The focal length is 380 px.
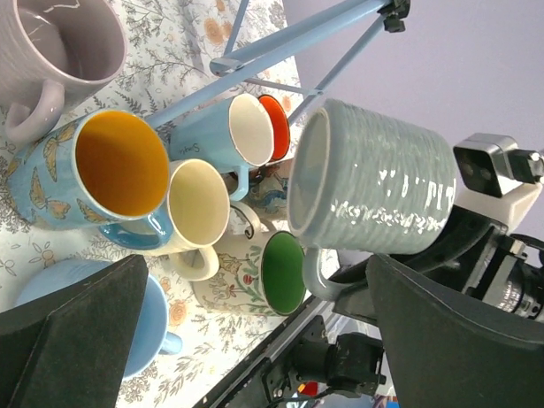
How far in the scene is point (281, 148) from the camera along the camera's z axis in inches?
21.01

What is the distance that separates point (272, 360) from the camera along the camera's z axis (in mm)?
583

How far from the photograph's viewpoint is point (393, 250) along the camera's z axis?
253mm

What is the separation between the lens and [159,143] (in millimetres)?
313

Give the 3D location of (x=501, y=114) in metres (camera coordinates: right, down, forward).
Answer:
(0.398, -0.155, 0.666)

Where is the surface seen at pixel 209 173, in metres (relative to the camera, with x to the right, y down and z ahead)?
(-0.068, -0.033, 0.409)

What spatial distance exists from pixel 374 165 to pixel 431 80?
1.898 feet

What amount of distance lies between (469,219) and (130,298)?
235 mm

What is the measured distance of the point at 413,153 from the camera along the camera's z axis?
0.754 feet

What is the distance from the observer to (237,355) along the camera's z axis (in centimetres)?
52.6

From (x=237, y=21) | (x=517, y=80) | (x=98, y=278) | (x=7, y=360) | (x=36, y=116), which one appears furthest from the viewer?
(x=517, y=80)

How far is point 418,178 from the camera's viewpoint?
22.8cm

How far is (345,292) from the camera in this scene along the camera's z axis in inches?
10.59

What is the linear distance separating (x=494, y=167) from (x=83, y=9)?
353 mm

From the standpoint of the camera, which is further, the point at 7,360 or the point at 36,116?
the point at 36,116

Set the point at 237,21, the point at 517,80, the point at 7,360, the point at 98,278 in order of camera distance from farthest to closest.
the point at 517,80 > the point at 237,21 > the point at 98,278 > the point at 7,360

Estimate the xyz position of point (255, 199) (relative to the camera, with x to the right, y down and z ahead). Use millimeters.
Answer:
(-24, -6, 529)

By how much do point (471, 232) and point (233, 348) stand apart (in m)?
0.370

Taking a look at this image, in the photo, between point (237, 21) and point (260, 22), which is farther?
point (260, 22)

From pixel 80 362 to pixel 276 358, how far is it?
1.763 feet

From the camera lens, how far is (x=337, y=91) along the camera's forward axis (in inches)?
31.58

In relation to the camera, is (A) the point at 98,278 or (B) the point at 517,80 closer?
(A) the point at 98,278

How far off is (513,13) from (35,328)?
0.770 metres
